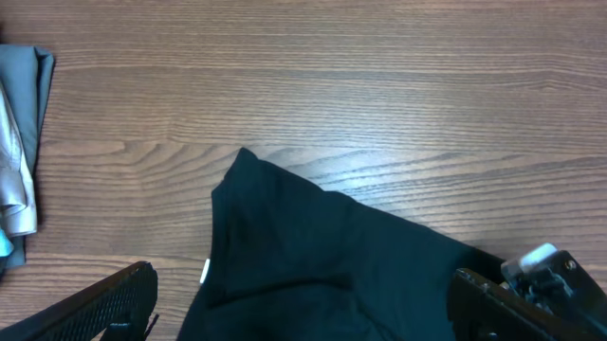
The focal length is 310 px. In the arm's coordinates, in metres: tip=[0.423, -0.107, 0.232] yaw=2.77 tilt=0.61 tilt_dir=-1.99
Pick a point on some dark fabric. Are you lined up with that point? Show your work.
Dark fabric: at (329, 271)
Spot straight below the gripper: (294, 237)
Error right in the image ≈ 0.037 m
Error up in the image ≈ -0.034 m
Image right, in the arm's axes = (cos(yaw), sin(yaw)) = (cos(2.77), sin(2.77)) = (-0.932, 0.363)
Image up, in the arm's axes = (-sin(yaw), cos(yaw)) = (-0.363, -0.932)
Move = error right * image right + error up * image up = 0.037 * (-0.932, 0.363) + (-0.034) * (-0.363, -0.932) = (-0.022, 0.045) m
New position = tip + move = (0.423, -0.107) + (-0.022, 0.045) = (0.401, -0.062) m
Distance to move = sqrt((-0.022)^2 + 0.045^2) = 0.050 m
Lined up (within 0.02 m)? 0.050 >= 0.02, so no
